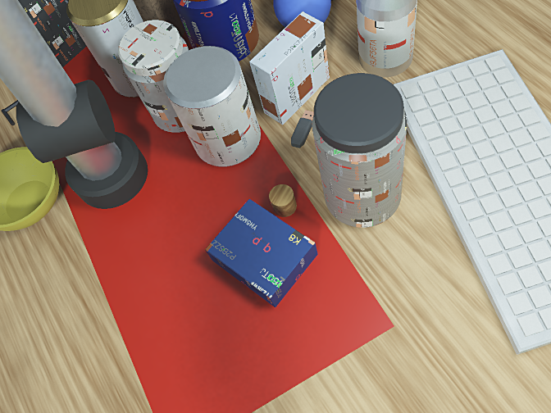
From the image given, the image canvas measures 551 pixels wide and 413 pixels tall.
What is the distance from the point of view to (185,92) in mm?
522

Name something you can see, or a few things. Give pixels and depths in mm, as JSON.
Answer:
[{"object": "can", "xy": [213, 105], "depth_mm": 516}, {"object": "jar", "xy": [151, 66], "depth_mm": 545}, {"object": "keyboard", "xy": [521, 205], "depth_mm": 522}, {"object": "box", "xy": [262, 251], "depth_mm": 525}]

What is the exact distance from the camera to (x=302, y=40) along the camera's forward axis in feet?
1.843

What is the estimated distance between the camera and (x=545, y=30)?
627 millimetres

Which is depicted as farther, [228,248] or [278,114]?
[278,114]

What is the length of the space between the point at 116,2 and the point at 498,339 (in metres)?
0.483

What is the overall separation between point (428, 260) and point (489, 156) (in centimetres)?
12.1

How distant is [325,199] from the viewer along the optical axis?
549 mm

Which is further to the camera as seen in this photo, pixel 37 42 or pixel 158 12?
pixel 158 12

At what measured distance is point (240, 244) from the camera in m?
0.532

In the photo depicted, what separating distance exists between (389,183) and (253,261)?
14.2 centimetres

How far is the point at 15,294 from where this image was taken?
580 mm

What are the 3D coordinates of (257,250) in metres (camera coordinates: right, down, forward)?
(-0.017, 0.041, 0.526)

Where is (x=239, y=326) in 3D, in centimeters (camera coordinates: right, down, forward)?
(-3.3, 11.1, 52.7)

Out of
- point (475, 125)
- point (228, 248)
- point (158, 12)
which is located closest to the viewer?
point (228, 248)

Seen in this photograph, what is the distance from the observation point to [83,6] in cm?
58.0

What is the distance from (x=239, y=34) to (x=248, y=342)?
33.8 centimetres

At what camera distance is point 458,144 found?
1.833 ft
